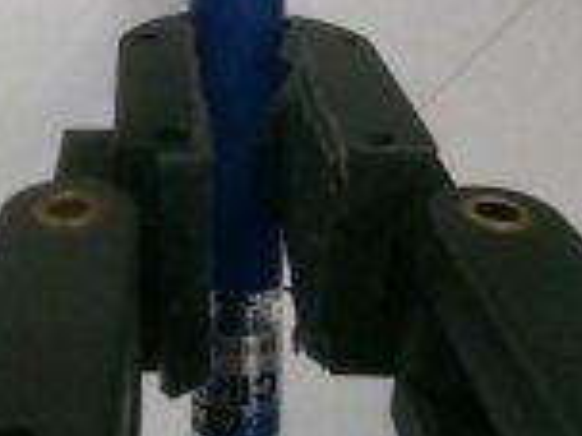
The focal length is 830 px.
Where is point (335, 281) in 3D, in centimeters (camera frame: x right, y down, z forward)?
(0.4, 0.6, 8.7)

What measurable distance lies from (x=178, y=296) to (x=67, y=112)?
0.537 ft

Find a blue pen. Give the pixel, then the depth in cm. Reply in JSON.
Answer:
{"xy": [239, 93], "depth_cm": 10.4}

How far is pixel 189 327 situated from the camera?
0.084 metres

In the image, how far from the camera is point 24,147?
0.737 feet

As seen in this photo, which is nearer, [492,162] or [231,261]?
[231,261]

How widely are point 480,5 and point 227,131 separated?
205 millimetres

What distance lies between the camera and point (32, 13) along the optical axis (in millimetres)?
245

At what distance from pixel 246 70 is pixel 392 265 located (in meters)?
0.032

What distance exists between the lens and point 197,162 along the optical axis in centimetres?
8.0

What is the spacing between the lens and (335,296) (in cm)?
8.7

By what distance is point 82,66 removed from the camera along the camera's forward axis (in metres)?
0.240

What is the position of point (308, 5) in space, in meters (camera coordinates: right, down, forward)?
(0.005, -0.069, 0.269)

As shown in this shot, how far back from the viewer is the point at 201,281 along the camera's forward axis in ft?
0.272

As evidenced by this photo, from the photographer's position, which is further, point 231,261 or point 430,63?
point 430,63

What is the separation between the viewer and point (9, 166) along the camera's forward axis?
221 millimetres
